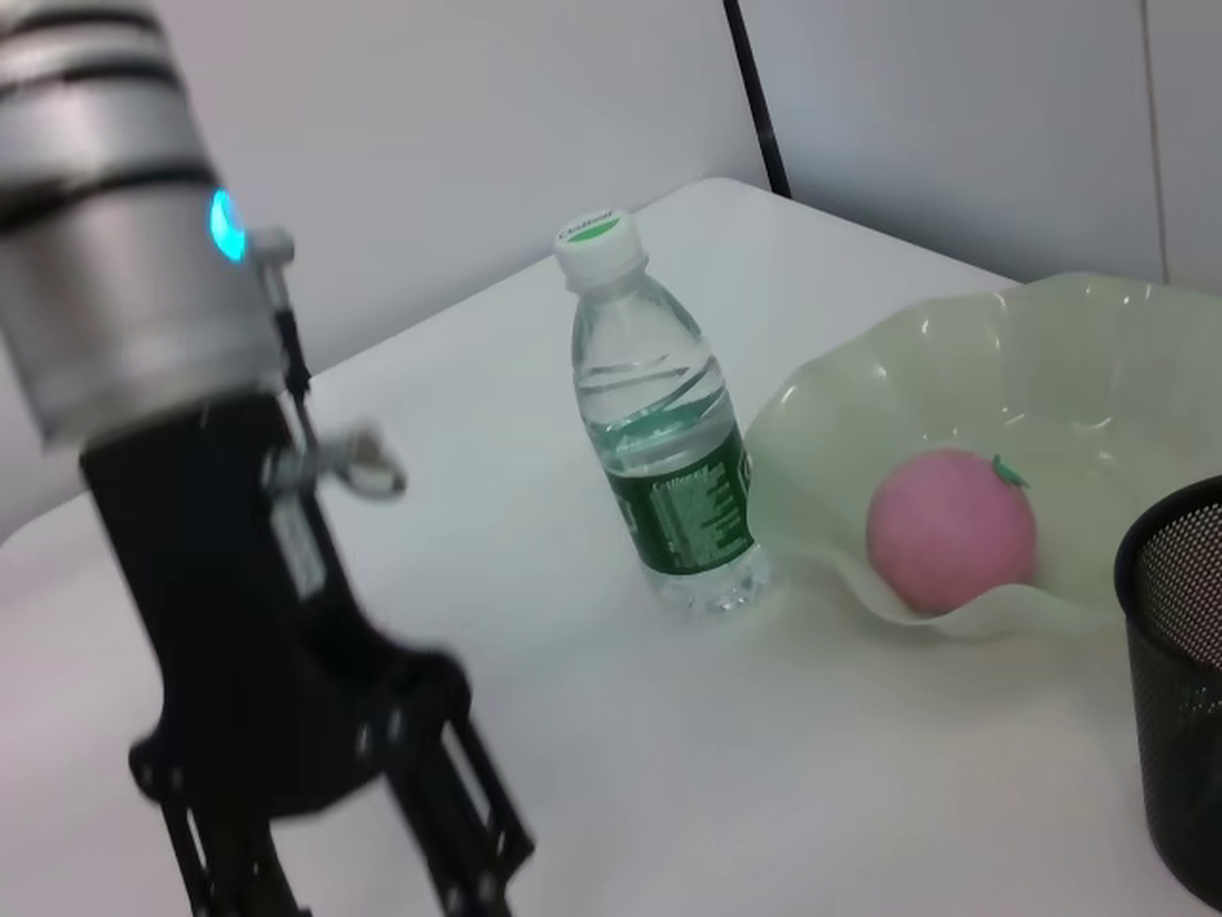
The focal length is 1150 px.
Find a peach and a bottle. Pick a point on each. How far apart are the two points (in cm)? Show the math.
Peach: pixel (951, 530), depth ≈ 42.2 cm
Bottle: pixel (669, 449), depth ≈ 45.4 cm
Gap in the image plane ≈ 10.6 cm
Depth gap = 45.4 − 42.2 = 3.2 cm
Distance = √(gap in the image plane² + depth gap²) = √(10.6² + 3.2²) = 11.1 cm
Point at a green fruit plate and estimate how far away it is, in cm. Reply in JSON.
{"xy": [1070, 354], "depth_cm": 51.9}
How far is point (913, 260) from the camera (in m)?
0.700
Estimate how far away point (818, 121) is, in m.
0.812
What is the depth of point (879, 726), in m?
0.426
